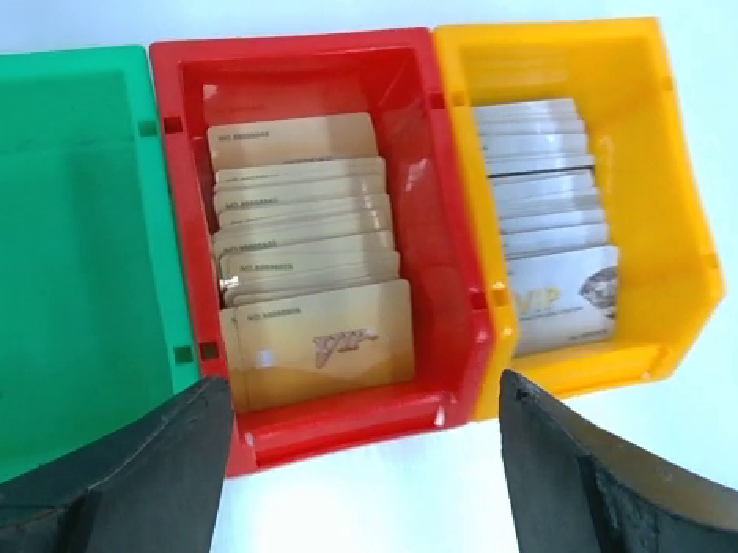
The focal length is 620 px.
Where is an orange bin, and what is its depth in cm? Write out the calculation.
Location: (608, 65)
Opposite edges: (564, 23), (602, 388)
Apparent size = sqrt((602 - 564)^2 + (388 - 23)^2) = 367 px
True size: about 17.9 cm
Distance from the camera = focal length * true size / apparent size = 620 * 17.9 / 367 = 30.2 cm
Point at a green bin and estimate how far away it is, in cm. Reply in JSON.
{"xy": [21, 317], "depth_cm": 28.9}
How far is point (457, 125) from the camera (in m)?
0.266
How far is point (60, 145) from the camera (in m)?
0.289
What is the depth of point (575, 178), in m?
0.338
